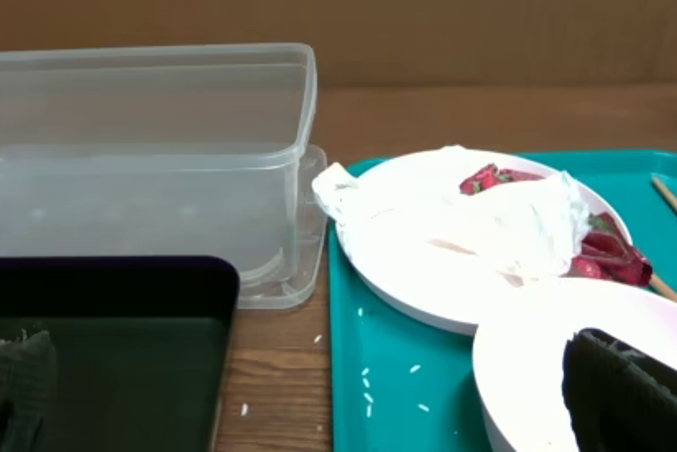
the teal tray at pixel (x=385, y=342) forward distance from tips along the approach axis:
6.0 inches
the teal tray horizontal offset from tool tip:
Right: 1.6 inches
